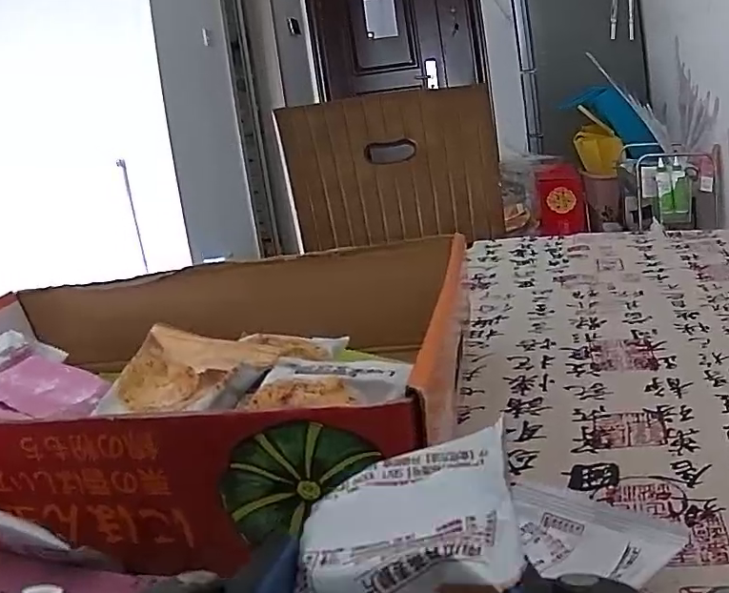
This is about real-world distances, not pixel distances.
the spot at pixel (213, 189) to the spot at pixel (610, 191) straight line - 1.86 meters
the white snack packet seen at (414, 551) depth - 0.12 meters
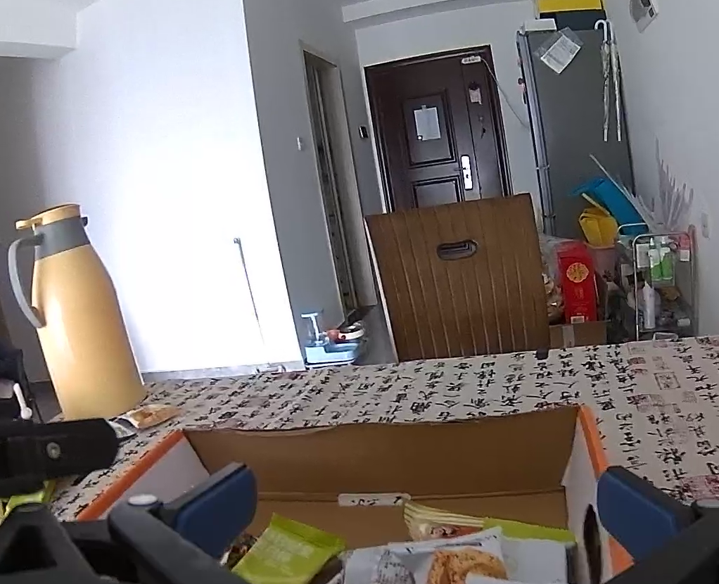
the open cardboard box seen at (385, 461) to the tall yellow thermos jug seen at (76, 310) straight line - 0.51 meters
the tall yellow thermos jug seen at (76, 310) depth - 0.65 meters
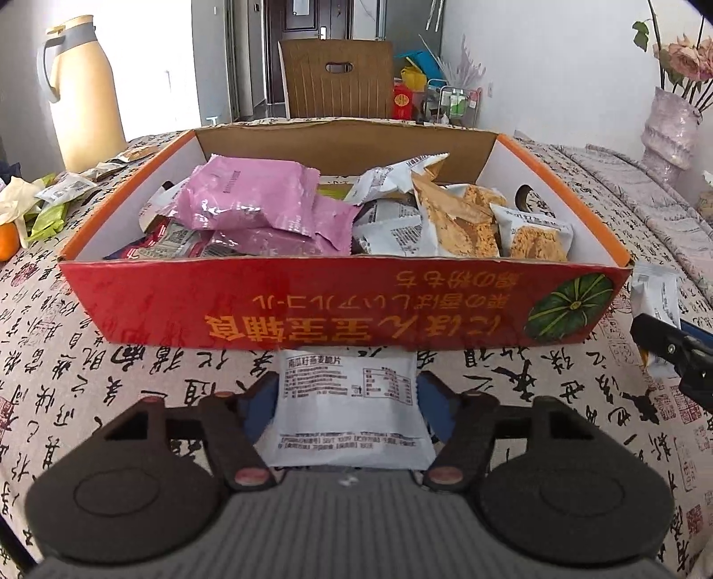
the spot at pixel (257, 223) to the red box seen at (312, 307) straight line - 0.06 meters
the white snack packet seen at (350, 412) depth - 0.14 meters
